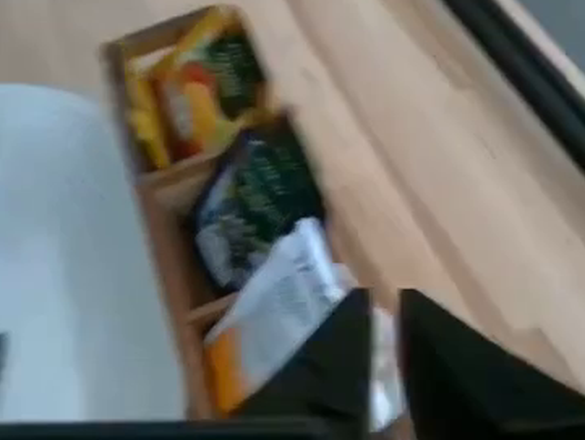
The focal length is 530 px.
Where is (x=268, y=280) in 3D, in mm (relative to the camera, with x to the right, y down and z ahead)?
(-9, 24, 214)

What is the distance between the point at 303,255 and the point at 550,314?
134 millimetres

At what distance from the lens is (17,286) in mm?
301

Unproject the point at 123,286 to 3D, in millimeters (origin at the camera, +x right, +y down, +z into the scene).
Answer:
(-90, 36, 290)

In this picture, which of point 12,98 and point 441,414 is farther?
point 12,98

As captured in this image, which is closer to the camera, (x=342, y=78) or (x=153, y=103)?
(x=153, y=103)

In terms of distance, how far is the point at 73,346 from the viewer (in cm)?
27.9

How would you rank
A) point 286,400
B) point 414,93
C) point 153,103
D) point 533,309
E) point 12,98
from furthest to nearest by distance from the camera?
point 12,98
point 414,93
point 153,103
point 533,309
point 286,400

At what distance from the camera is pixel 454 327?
82 mm

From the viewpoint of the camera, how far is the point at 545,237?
0.866 feet

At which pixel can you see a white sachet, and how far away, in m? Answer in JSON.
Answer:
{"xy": [284, 299], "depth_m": 0.208}

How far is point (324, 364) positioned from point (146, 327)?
0.22 meters

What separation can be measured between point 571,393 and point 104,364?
254 millimetres

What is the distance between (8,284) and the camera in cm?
30.3

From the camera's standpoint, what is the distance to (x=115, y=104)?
278 mm

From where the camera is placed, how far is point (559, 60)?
306 millimetres

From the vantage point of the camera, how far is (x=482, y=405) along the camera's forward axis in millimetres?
59

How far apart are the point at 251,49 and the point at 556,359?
212 millimetres
